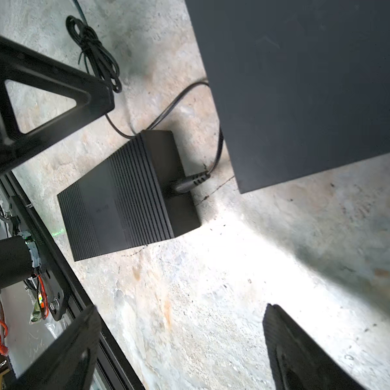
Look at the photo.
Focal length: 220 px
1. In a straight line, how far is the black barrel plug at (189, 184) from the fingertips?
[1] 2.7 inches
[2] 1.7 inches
1
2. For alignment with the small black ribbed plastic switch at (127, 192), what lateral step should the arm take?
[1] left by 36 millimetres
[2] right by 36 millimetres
1
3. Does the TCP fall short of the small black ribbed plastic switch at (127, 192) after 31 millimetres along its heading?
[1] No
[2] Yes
2
